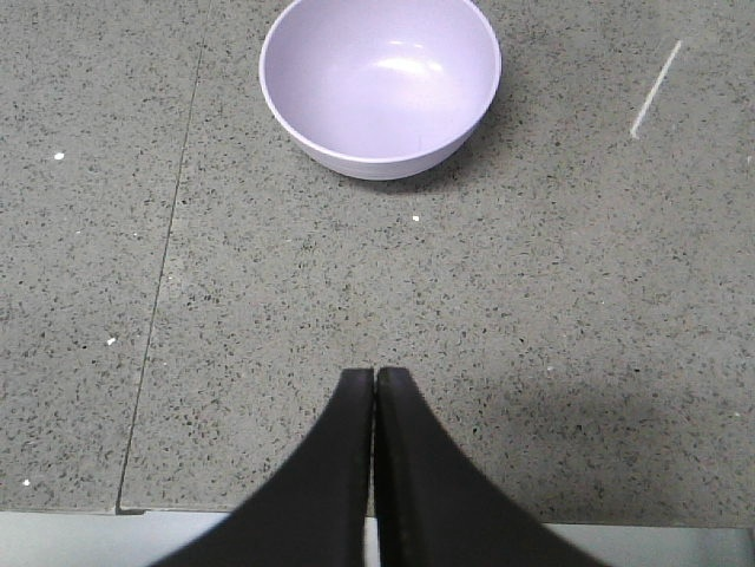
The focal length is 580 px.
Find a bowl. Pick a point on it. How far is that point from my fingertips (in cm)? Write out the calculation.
Where the fingertips would meet: at (377, 410), depth ≈ 12.0 cm
Bowl: at (379, 85), depth ≈ 37.4 cm
Forward = object depth − fingertip depth = 37.4 − 12.0 = 25.4 cm
Right of the fingertips ≈ 0.1 cm
Down from the fingertips ≈ -14.4 cm
Distance = √(forward² + right² + down²) = √(25.4² + 0.1² + (-14.4)²) = 29.2 cm
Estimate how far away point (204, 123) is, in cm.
38.2
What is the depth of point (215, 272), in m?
0.341
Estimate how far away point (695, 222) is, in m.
0.344
